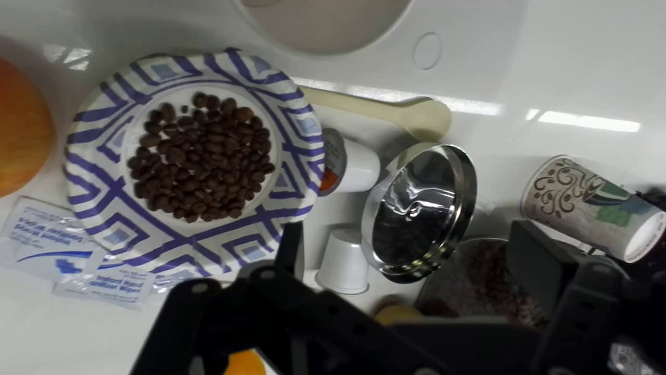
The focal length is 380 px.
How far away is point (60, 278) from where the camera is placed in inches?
10.07

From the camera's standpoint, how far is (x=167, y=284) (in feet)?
0.95

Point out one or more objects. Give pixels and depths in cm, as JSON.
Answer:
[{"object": "silver lid", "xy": [418, 213], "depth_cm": 35.8}, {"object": "spoon", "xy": [424, 118], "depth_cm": 32.8}]

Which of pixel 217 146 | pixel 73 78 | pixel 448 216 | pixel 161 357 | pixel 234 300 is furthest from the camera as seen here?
pixel 448 216

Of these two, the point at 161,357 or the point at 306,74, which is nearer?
the point at 161,357

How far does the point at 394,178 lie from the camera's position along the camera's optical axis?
0.987 feet

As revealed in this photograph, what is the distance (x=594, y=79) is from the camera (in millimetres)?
415

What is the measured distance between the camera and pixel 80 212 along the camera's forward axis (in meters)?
0.21

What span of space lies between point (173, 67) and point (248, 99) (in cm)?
6.2

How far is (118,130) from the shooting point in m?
0.22

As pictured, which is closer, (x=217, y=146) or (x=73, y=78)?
(x=73, y=78)

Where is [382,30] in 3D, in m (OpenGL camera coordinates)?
(0.033, 0.114, -0.272)

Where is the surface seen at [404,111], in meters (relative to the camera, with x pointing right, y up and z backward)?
(0.057, 0.065, -0.316)

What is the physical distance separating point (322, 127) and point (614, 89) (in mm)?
367

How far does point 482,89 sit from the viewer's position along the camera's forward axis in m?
0.35

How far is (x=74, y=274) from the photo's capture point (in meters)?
0.26

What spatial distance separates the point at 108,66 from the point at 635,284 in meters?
0.26

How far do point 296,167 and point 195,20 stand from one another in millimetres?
111
